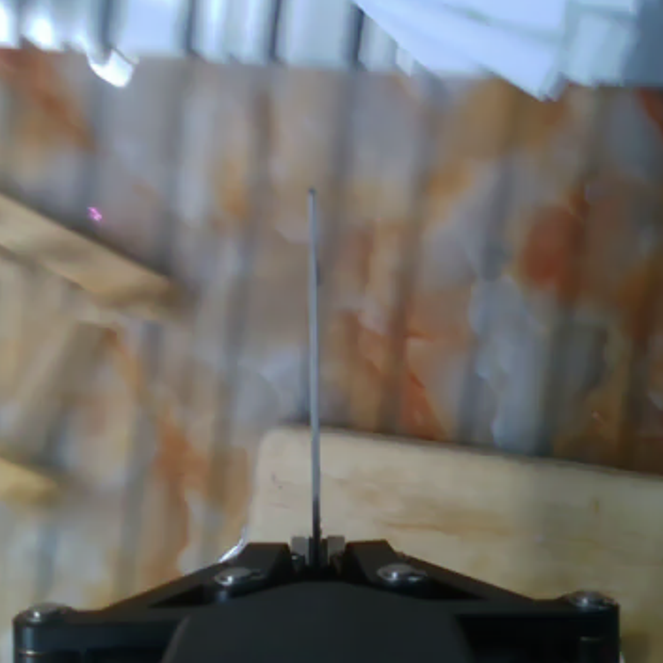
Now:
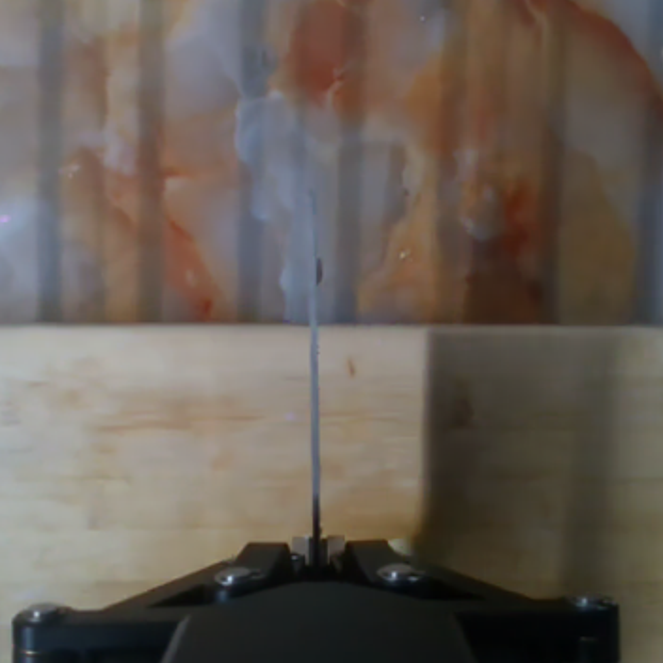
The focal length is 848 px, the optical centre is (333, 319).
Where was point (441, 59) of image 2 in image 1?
[645, 263]
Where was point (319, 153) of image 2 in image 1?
[537, 329]
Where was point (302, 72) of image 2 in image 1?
[531, 264]
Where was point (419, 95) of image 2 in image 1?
[624, 290]
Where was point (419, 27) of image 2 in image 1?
[630, 236]
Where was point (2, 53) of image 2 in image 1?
[289, 229]
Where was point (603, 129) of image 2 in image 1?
out of view
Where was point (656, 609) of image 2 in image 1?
out of view
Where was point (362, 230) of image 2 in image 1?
[565, 393]
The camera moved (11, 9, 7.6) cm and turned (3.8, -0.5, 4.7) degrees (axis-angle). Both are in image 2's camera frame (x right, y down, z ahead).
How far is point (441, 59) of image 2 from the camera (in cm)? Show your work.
Same point in image 1: (645, 263)
Lens distortion: small
Without the rotation = (645, 263) rotated by (-3.8, 0.5, -4.7) degrees = (649, 294)
Shift in y = 294 − 59 = 235 px
Pixels from centre = 294 − 319 = -25 px
Depth = (focal length × move down − pixels from centre × move ahead) ÷ shift = (848 × 9 − (-25) × 7.6) ÷ 235 = (7632 − (-190)) ÷ 235 = 7822 ÷ 235 = 33.3 cm
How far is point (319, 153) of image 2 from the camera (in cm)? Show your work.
Same point in image 1: (537, 329)
Lens distortion: small
Without the rotation = (537, 329) rotated by (-3.8, 0.5, -4.7) degrees = (548, 368)
Shift in x = 548 − 319 = 229 px
Pixels from centre = 548 − 333 = 215 px
Depth = (focal length × move right − pixels from centre × move ahead) ÷ shift = (848 × 11 − 215 × 7.6) ÷ 229 = (9328 − 1634) ÷ 229 = 7694 ÷ 229 = 33.6 cm
